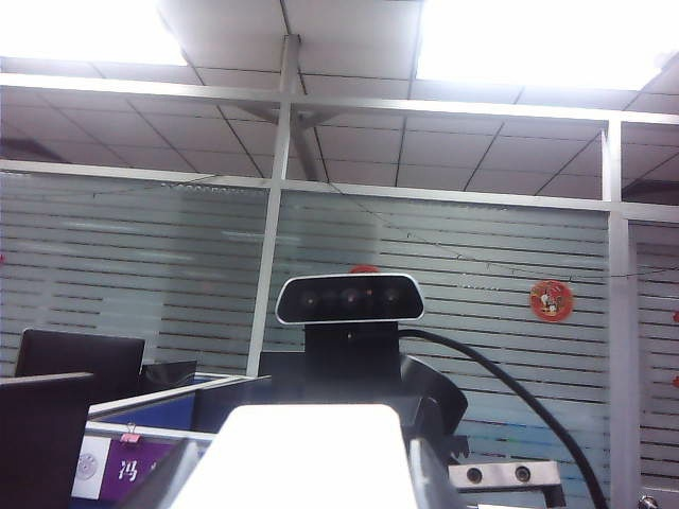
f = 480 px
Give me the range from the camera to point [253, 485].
87 millimetres
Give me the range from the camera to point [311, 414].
105 millimetres
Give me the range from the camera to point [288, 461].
92 millimetres
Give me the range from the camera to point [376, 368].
217 millimetres
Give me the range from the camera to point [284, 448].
96 millimetres
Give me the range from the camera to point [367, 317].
212 millimetres
